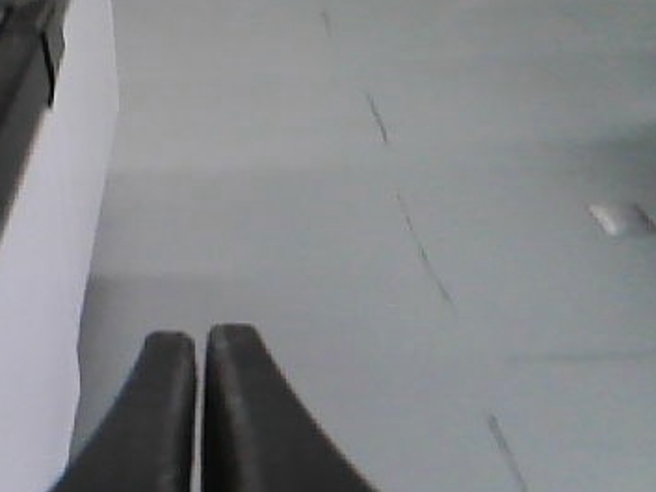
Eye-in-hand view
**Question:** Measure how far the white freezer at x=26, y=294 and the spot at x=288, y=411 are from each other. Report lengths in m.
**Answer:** about 0.774 m

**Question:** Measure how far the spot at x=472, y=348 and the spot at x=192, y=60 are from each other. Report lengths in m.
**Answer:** about 1.578 m

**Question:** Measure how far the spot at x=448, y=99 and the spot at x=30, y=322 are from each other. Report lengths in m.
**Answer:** about 2.054 m

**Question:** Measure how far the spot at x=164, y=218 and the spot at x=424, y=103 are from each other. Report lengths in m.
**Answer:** about 0.968 m

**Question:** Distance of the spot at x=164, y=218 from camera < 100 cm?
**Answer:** no

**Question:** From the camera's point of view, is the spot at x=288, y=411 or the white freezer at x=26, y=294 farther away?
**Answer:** the white freezer at x=26, y=294

